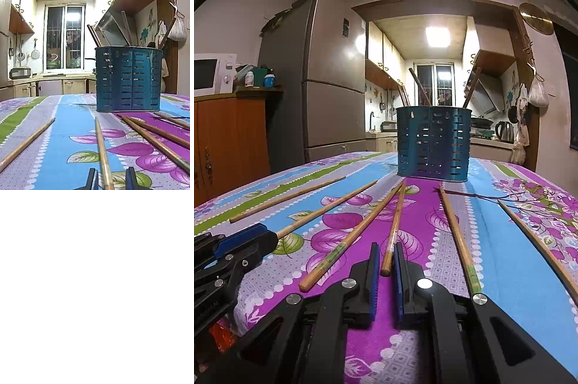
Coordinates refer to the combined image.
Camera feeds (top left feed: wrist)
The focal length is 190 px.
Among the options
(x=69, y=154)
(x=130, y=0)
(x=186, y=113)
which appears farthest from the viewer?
(x=130, y=0)

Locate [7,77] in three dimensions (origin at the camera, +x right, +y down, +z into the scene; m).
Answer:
(-0.582, -0.139, 1.143)

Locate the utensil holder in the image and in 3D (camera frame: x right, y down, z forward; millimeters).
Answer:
[129,80], at (70, -31, 382)

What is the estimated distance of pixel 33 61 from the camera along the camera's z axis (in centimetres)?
333.7

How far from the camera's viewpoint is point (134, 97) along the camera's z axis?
38.8 centimetres

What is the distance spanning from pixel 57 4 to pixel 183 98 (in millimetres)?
3422

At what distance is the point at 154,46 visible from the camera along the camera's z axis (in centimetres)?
154.3

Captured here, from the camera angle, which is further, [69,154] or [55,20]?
[55,20]

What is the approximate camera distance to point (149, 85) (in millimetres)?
389

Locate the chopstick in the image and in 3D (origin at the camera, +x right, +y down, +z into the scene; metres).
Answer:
(104, 162), at (0.008, 0.056, 0.147)

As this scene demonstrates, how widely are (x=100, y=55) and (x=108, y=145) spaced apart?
23.4cm

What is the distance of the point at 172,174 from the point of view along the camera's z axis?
5.02 inches

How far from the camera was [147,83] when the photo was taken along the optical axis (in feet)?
1.272

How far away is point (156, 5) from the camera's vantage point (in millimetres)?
1703

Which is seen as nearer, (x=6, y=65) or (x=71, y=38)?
(x=6, y=65)

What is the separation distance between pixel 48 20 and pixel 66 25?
0.369 metres

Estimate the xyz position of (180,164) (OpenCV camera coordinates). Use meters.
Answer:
(0.073, 0.058, 0.140)

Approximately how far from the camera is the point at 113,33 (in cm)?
259.5

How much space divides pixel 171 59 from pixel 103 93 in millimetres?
1291
